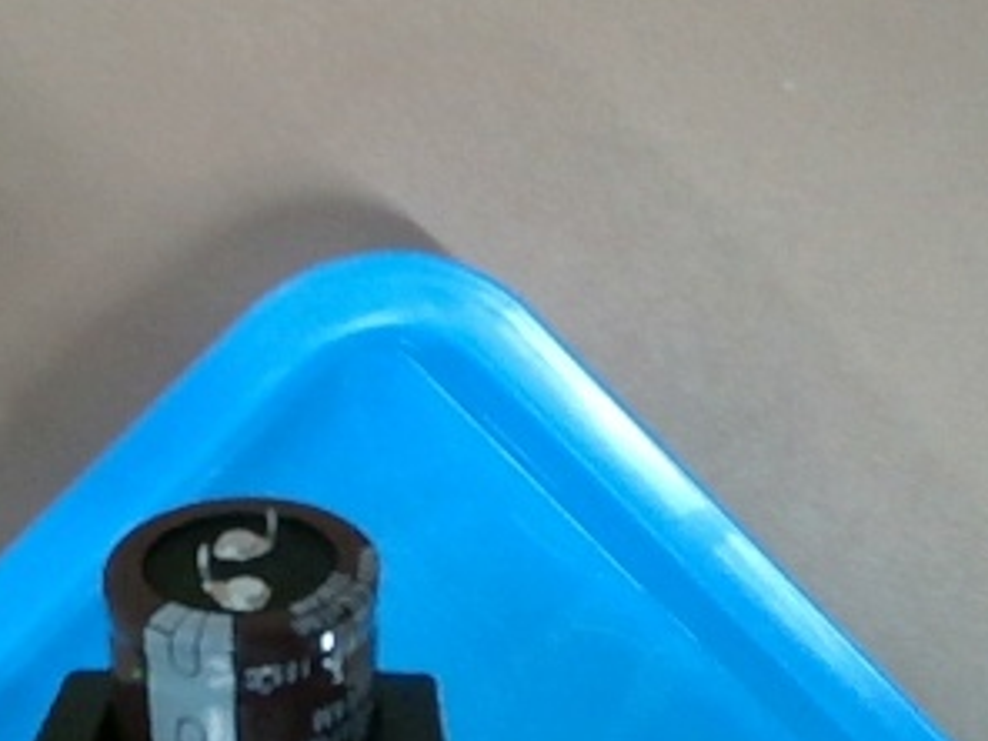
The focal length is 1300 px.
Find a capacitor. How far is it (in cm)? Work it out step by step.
Pixel: (238, 599)
Edge pixels: (121, 739), (368, 739)
Size in pixels = 368 − 121 = 247 px
Physical size ≈ 2.6 cm
Distance from the camera = focal length × physical size / size in pixels = 1300 × 2.6 / 247 = 13.7 cm
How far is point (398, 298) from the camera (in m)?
0.234
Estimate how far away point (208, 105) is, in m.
0.255
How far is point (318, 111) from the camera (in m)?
0.257
